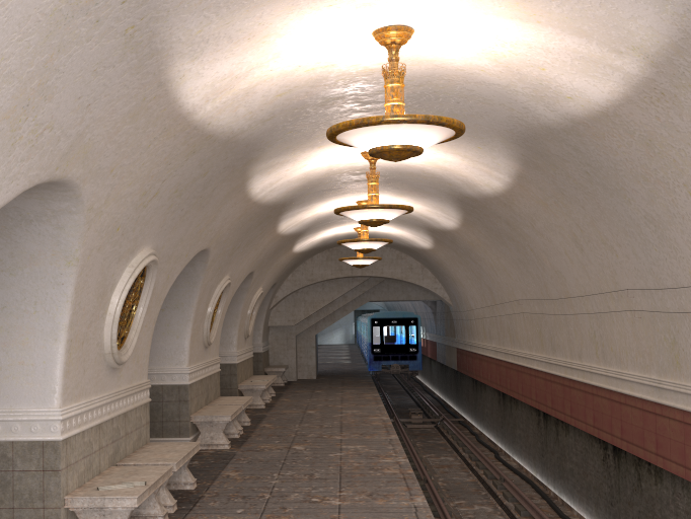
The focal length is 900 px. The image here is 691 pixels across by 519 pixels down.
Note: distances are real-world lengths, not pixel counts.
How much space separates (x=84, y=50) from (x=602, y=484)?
968 centimetres

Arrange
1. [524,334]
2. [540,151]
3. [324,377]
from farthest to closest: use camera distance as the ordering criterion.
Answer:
1. [324,377]
2. [524,334]
3. [540,151]

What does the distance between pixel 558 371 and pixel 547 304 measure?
40.7 inches

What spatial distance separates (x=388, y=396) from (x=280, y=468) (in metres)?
21.9

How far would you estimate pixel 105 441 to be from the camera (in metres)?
8.47

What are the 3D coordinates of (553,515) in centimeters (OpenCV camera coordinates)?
(303, 374, 1321)

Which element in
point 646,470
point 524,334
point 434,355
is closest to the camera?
point 646,470

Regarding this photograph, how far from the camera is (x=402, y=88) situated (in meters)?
6.60

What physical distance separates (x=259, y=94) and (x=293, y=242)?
1204 cm

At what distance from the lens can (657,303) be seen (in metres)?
9.21

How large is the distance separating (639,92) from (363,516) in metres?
4.63

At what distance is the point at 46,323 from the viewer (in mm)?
7107

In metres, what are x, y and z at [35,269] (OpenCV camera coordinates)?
(-2.42, 0.07, 6.89)

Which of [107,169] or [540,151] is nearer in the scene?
[107,169]

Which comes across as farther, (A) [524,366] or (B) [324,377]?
(B) [324,377]

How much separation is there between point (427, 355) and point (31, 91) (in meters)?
32.2

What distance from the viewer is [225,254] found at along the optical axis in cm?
1340

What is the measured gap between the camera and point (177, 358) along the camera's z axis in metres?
13.1

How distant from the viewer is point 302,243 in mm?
20770

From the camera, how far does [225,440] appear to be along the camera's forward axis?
13.2 m

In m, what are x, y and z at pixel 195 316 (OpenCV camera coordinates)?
(-2.23, 0.85, 13.18)

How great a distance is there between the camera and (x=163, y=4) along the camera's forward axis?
483cm
